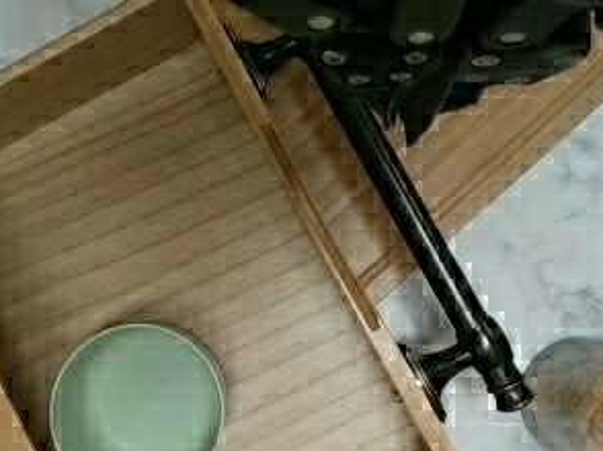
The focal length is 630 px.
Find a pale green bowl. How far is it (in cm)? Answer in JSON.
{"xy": [138, 406], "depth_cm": 45.1}
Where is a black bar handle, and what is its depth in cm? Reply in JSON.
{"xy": [417, 224], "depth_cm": 39.7}
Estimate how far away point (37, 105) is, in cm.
43.4
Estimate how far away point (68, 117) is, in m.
0.47
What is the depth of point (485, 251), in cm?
48.5
